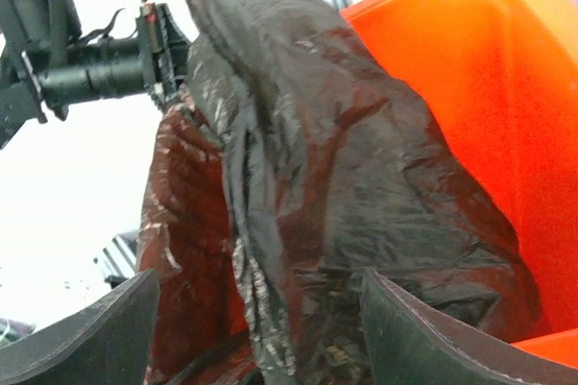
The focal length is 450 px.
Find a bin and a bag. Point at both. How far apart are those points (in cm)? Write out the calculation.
Bin: pixel (576, 146), depth ~ 26.0 cm
Bag: pixel (312, 186), depth ~ 19.7 cm
Offset in the image plane ~ 16.4 cm
Depth offset = 26.0 - 19.7 = 6.3 cm
Total distance = sqrt(offset in the image plane**2 + depth offset**2) = sqrt(16.4**2 + 6.3**2) = 17.6 cm
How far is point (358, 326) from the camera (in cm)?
18.8
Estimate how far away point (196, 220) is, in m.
0.350
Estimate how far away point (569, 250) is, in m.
0.305
